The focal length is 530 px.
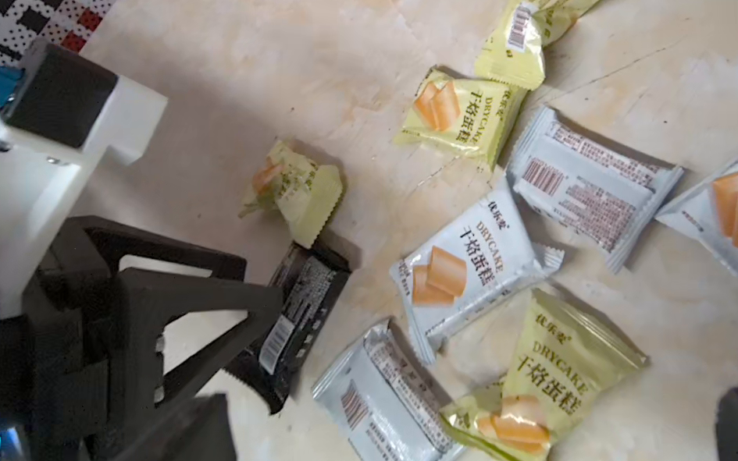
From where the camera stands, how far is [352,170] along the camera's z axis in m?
0.347

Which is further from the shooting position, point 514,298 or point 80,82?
point 514,298

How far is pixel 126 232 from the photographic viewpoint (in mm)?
290

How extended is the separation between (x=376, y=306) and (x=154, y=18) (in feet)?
1.315

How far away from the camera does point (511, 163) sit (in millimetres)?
270

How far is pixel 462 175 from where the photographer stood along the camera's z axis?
0.299 meters

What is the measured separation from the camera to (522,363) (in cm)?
22.7

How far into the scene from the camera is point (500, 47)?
282mm

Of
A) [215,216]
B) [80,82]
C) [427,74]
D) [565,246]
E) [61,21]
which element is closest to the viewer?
[80,82]

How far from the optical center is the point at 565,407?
21.4 centimetres

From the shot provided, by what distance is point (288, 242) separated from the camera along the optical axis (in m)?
0.359

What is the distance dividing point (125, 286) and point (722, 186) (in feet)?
0.812

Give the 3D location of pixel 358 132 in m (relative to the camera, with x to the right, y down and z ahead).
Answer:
(-0.005, -0.063, 0.353)

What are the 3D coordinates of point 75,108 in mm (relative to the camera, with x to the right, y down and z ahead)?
(-107, -45, 216)

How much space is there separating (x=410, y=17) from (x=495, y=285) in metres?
0.198

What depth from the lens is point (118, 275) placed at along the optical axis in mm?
237

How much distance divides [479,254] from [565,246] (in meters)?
0.043

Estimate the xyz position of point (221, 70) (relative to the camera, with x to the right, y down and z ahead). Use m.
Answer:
(-0.121, -0.129, 0.459)

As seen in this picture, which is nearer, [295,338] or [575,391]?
[575,391]

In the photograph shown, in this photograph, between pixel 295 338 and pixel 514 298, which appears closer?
pixel 514 298

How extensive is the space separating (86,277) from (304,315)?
115mm

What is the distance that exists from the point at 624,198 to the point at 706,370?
74mm

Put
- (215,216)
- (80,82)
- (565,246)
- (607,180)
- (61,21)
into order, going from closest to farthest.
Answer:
(80,82) < (607,180) < (565,246) < (215,216) < (61,21)
